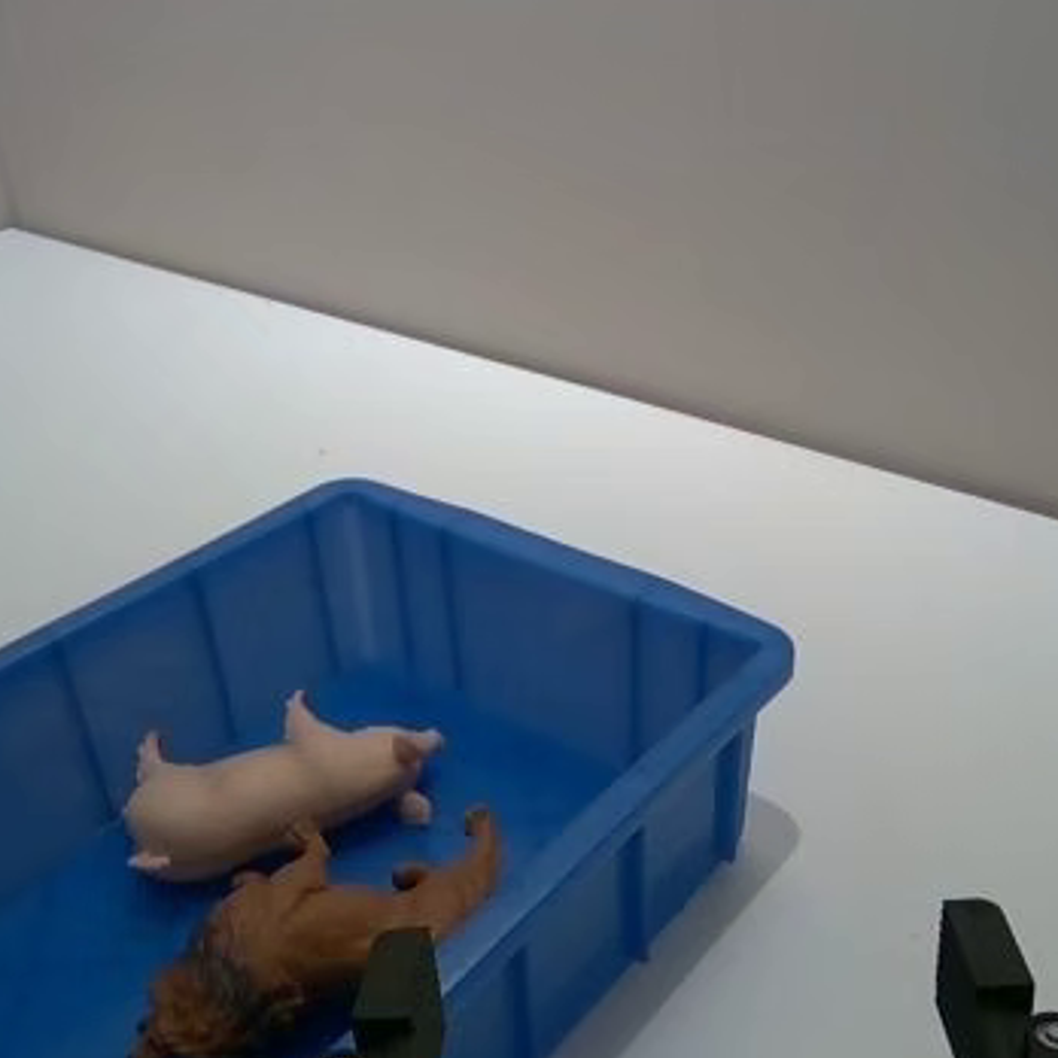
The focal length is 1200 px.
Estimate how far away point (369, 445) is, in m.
0.594
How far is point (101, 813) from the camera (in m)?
0.355
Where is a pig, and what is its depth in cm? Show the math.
Position in the image: (217, 816)
Edges: (127, 816), (439, 737)
Span in the image = sqrt((439 - 127)**2 + (816 - 737)**2) = 322 px
Real span ~ 9.0 cm
Distance = focal length * real span / span in the image = 1200 * 9.0 / 322 = 33.5 cm
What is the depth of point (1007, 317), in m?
0.527
